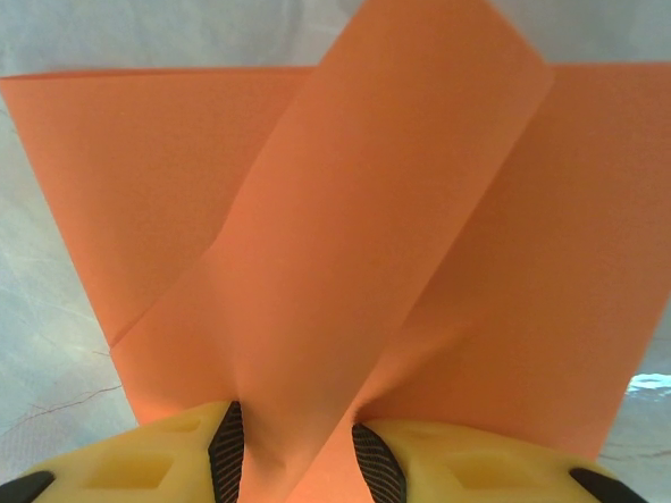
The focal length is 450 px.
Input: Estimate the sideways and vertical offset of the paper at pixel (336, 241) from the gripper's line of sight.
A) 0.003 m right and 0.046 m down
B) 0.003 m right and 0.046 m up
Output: B
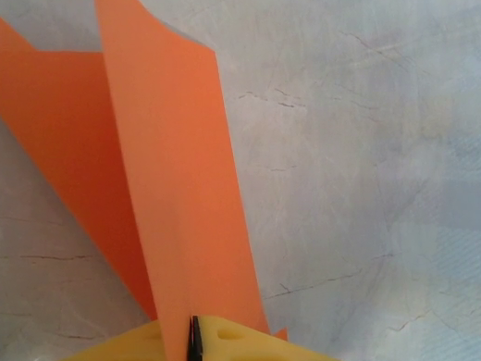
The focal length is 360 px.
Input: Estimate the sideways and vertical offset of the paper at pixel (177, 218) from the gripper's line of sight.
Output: 0.005 m left and 0.015 m up
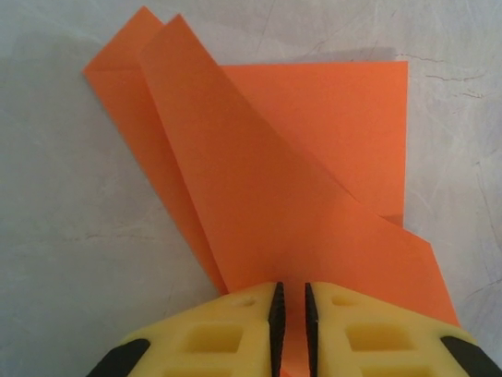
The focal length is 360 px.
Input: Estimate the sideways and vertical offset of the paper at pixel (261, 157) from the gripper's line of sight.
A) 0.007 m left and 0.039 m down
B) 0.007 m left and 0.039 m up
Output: B
